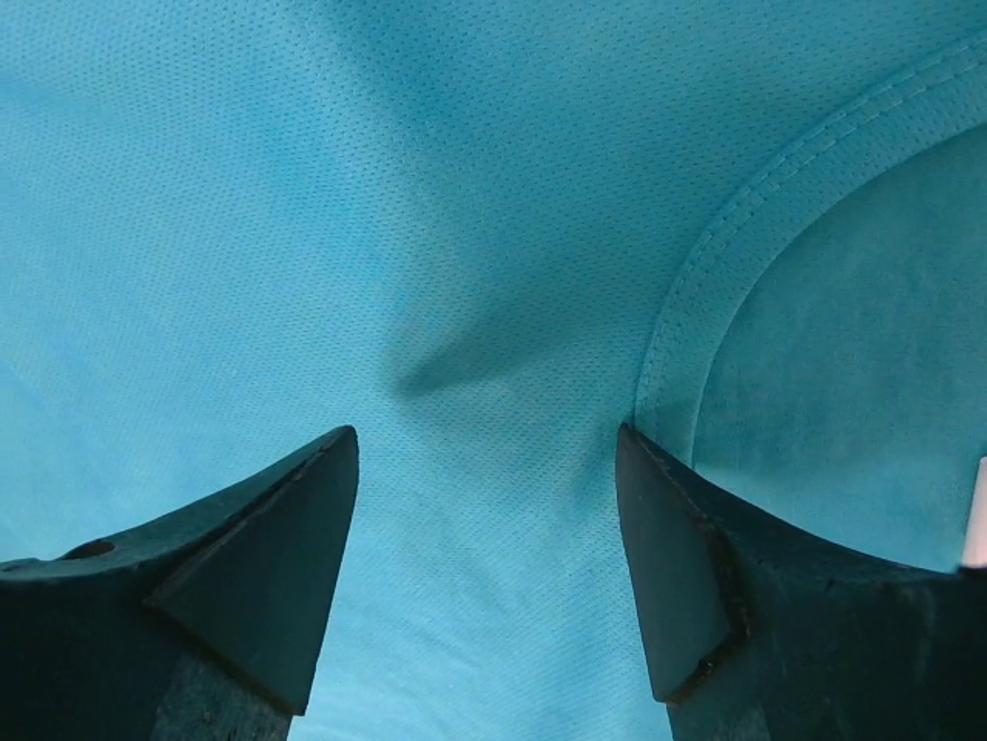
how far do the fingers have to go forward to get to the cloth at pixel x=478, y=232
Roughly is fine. 1 inch
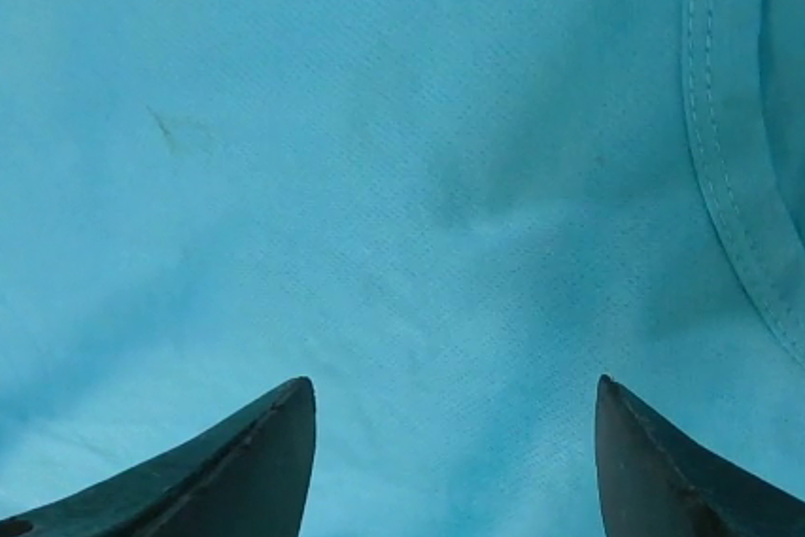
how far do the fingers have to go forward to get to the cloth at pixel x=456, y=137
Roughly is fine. 2 inches
